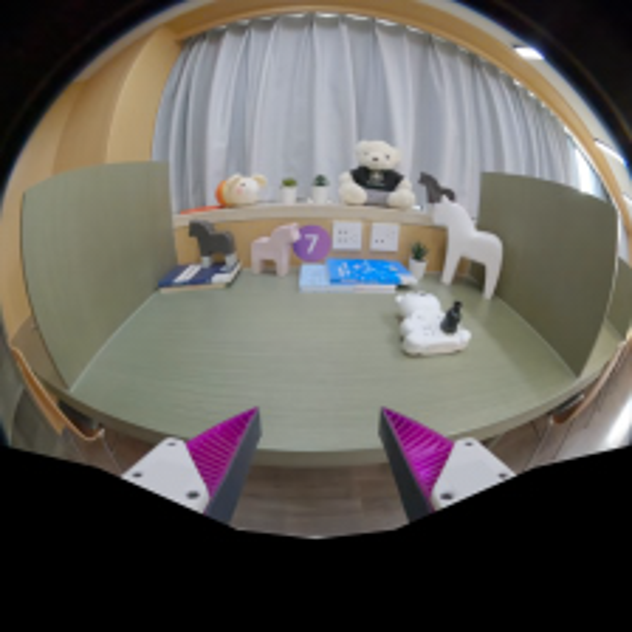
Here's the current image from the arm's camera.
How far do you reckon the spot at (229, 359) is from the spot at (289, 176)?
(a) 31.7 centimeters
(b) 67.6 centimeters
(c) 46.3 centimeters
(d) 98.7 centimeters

(d)

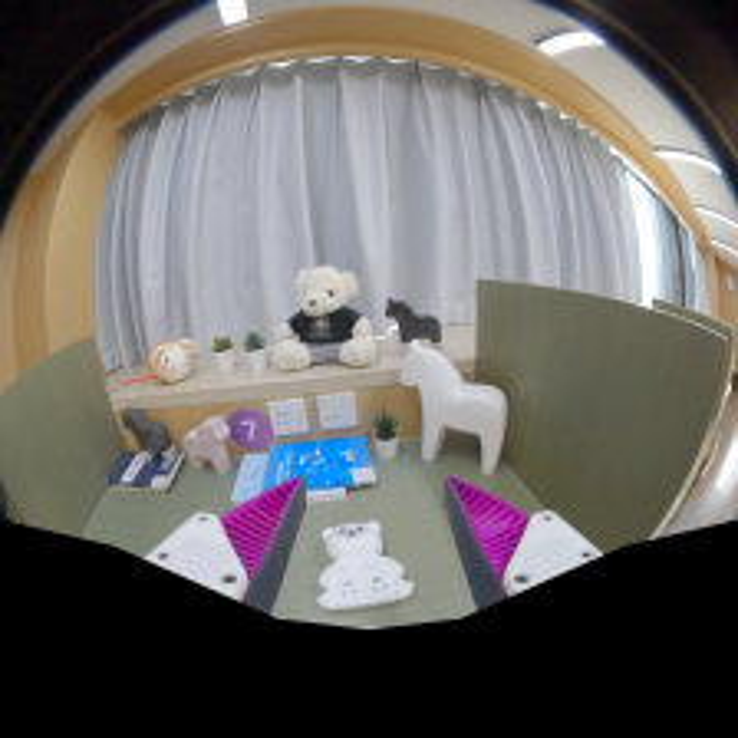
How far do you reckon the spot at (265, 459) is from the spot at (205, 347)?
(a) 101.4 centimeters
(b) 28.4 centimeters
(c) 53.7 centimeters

(c)

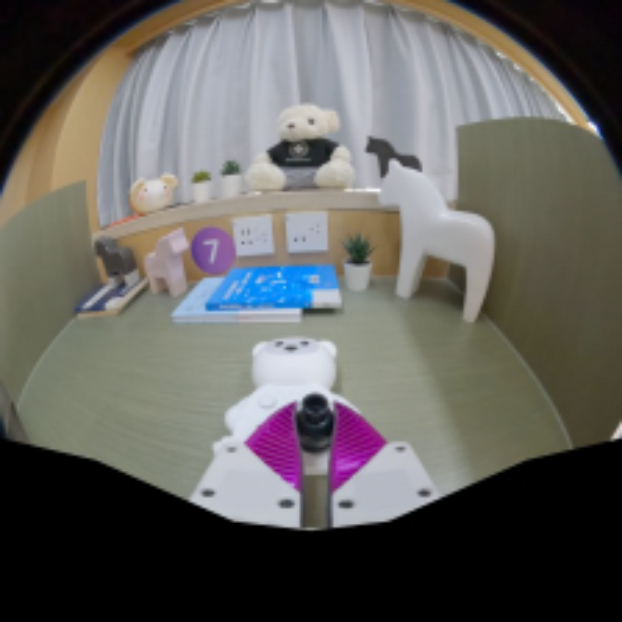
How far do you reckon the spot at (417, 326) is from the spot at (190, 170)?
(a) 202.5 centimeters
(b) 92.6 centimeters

(b)

